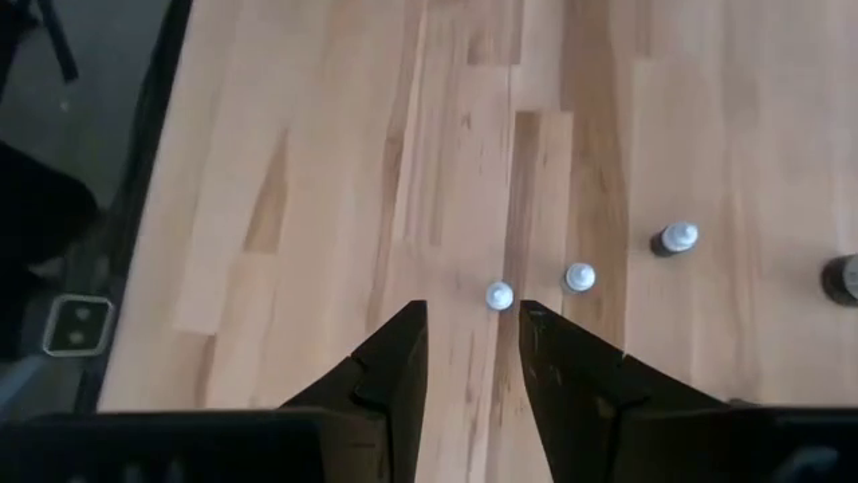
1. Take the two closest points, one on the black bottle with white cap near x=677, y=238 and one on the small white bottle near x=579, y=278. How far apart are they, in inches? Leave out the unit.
2.1
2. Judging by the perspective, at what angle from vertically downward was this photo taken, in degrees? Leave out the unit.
15
